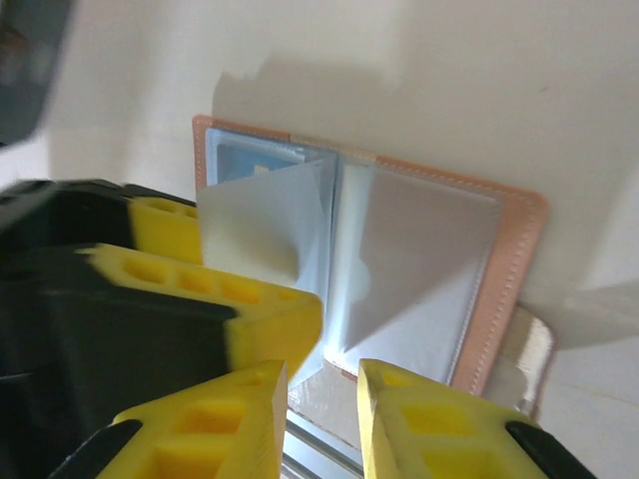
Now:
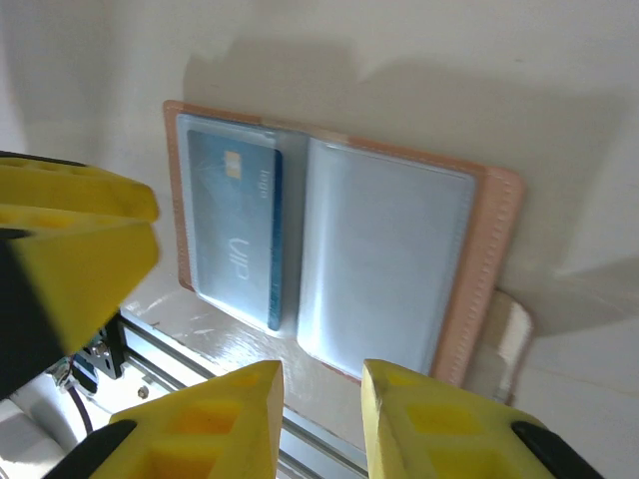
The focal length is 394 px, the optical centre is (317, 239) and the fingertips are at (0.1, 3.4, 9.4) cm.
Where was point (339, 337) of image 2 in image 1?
[362, 347]
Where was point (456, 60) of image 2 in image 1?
[483, 87]
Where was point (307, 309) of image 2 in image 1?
[332, 319]
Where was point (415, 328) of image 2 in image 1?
[438, 341]
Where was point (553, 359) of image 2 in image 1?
[572, 372]
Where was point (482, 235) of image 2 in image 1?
[505, 252]
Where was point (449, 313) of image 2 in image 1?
[471, 327]
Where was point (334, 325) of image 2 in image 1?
[357, 335]
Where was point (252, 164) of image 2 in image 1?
[280, 178]
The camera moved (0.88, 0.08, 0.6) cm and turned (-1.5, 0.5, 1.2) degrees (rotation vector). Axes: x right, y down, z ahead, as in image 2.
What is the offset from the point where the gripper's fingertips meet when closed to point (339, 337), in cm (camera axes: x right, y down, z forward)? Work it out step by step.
Match in image 1: (362, 347)
Lens distortion: small
Without the rotation = (362, 347) rotated by (1.5, -0.5, -1.2) degrees = (360, 335)
Parallax in x = 360 - 339 = 21 px
Pixels from centre = 360 - 317 = 43 px
Depth = (focal length · move right - pixels from centre · move ahead) / parallax = (394 · 0.88 - 43 · 0.6) / 21 = (346.72 - 25.8) / 21 = 320.92 / 21 = 15.3 cm
Right of the camera = (x - centre x) · depth / focal length = (339 - 317) · 15.3 / 394 = 0.9 cm
Down from the camera = (y - centre y) · depth / focal length = (337 - 239) · 15.3 / 394 = 3.8 cm
Offset = (right, down, depth) - fingertips = (0.9, 3.8, 15.3) - (0.1, 3.4, 9.4) = (0.8, 0.4, 5.9) cm
Between the fingers? no
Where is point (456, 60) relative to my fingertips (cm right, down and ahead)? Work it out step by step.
Match in image 1: (483, 87)
Lens distortion: small
Without the rotation = (483, 87) rotated by (1.5, -0.5, -1.2) degrees = (477, 72)
Parallax in x = 477 - 456 = 21 px
Pixels from centre = 477 - 317 = 160 px
Depth = (focal length · move right - pixels from centre · move ahead) / parallax = (394 · 0.88 - 160 · 0.6) / 21 = (346.72 - 96) / 21 = 250.72 / 21 = 11.9 cm
Right of the camera = (x - centre x) · depth / focal length = (456 - 317) · 11.9 / 394 = 4.2 cm
Down from the camera = (y - centre y) · depth / focal length = (60 - 239) · 11.9 / 394 = -5.4 cm
Offset = (right, down, depth) - fingertips = (4.2, -5.4, 11.9) - (0.1, 3.4, 9.4) = (4.1, -8.8, 2.5) cm
Between the fingers? no
